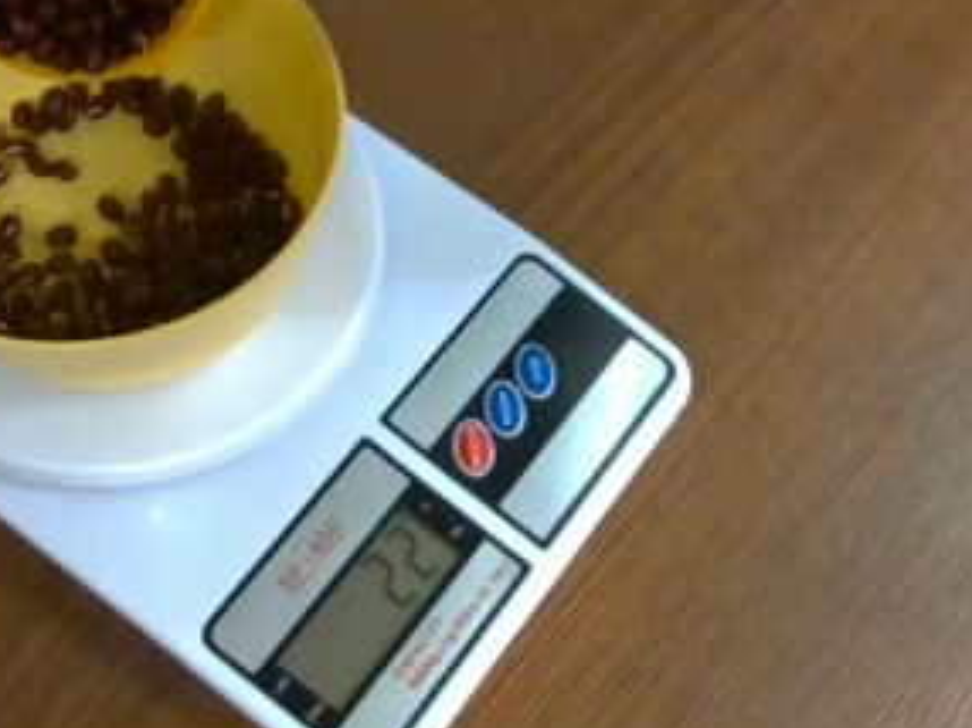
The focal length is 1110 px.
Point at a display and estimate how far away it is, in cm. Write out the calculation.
Location: (348, 637)
Endpoints: (311, 687), (430, 530)
Apparent size = sqrt((430 - 311)**2 + (687 - 530)**2) = 197 px
Real size ~ 5.1 cm
Distance = focal length * real size / apparent size = 1110 * 5.1 / 197 = 28.7 cm
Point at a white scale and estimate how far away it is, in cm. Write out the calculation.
Location: (324, 505)
Endpoints: (79, 578), (405, 154)
Apparent size = sqrt((405 - 79)**2 + (578 - 154)**2) = 535 px
Real size ~ 15.1 cm
Distance = focal length * real size / apparent size = 1110 * 15.1 / 535 = 31.3 cm
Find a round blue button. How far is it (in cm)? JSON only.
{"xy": [535, 365], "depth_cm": 30.6}
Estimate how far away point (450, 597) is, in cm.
28.6
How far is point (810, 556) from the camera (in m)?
0.314
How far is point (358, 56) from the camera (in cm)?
36.1
